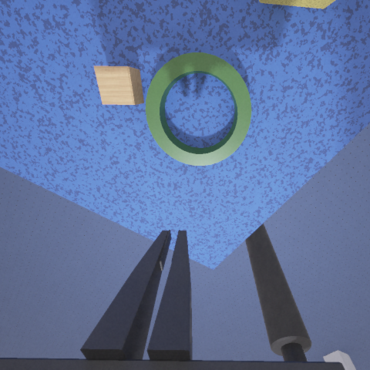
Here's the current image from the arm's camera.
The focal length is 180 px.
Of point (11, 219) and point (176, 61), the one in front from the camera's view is point (176, 61).
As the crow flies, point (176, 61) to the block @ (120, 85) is 5cm.
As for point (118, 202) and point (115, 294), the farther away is point (115, 294).
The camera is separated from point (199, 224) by 27cm.
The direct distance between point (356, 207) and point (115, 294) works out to 208cm.
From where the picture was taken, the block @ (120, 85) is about 17cm away.
